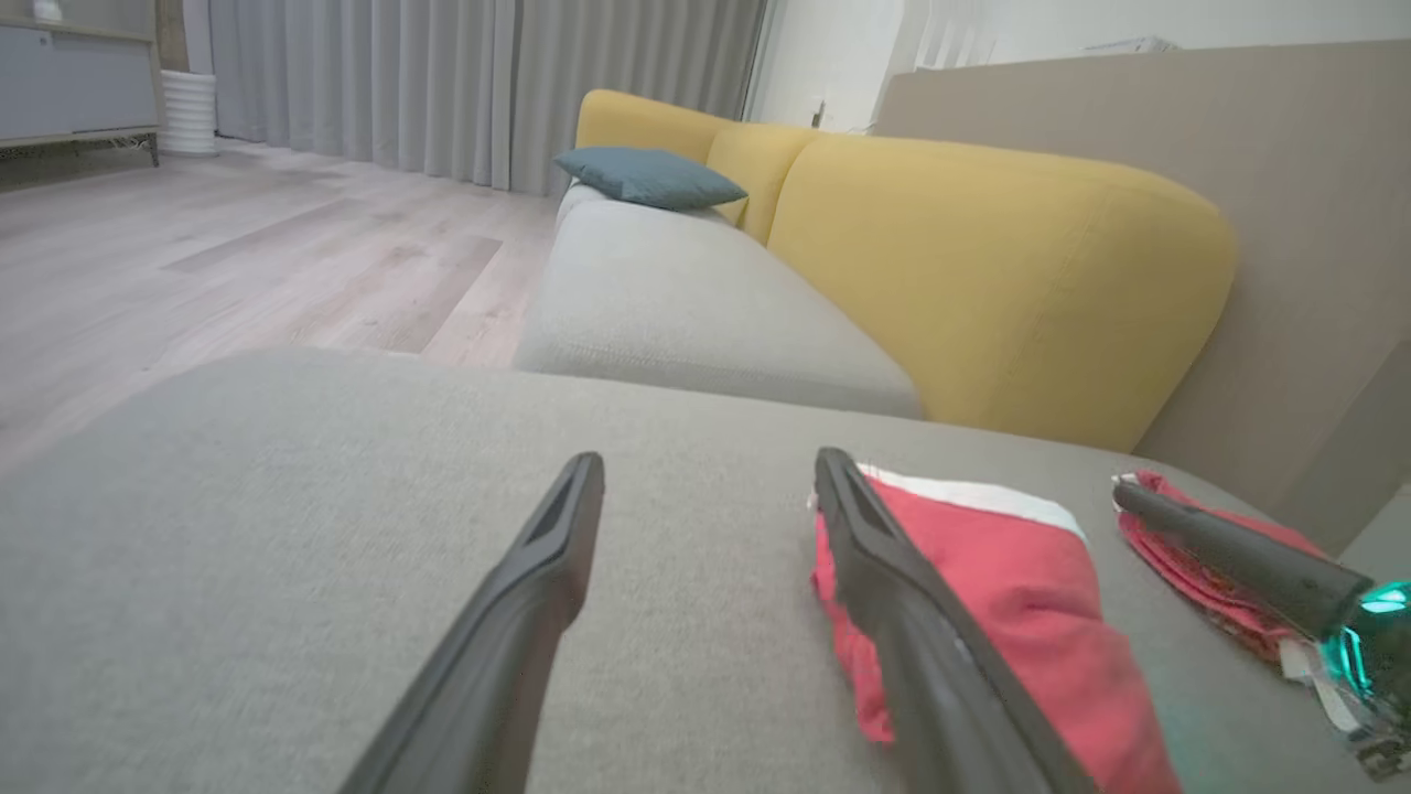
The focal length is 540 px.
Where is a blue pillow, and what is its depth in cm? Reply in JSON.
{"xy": [648, 178], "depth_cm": 163.0}
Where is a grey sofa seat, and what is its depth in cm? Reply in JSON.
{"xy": [674, 310], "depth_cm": 74.1}
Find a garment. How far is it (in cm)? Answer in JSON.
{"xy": [1001, 542], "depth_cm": 26.8}
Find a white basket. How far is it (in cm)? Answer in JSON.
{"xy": [189, 89], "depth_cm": 230.4}
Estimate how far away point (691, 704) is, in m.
0.222
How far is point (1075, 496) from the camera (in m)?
0.457
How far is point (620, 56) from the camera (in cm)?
322.6
